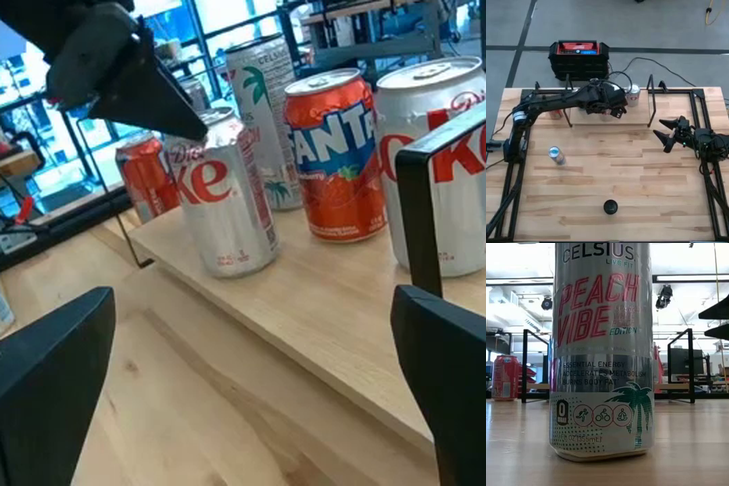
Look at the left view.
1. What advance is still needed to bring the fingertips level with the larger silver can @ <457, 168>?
147 mm
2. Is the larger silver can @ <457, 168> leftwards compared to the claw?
No
